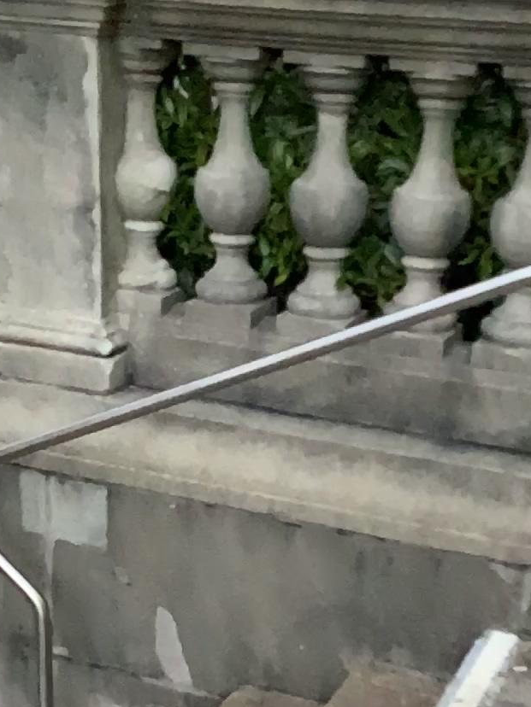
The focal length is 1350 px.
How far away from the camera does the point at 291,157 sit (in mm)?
3529

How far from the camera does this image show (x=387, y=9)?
124 inches

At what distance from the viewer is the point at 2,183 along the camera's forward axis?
3646 millimetres

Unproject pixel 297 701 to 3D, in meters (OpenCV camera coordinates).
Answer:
(0.08, 0.88, 3.37)

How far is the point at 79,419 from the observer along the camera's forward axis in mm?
3411

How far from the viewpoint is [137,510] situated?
11.6 ft

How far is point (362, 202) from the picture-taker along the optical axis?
3.43 m

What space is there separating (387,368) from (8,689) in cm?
144

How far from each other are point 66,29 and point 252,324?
0.86 m

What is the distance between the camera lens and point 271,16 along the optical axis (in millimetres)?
3282

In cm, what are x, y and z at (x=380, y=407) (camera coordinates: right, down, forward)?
(29, 14, 339)

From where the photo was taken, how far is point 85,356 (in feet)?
11.9

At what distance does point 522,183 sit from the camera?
10.5 ft

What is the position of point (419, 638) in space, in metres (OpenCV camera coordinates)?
(0.38, 0.70, 3.28)
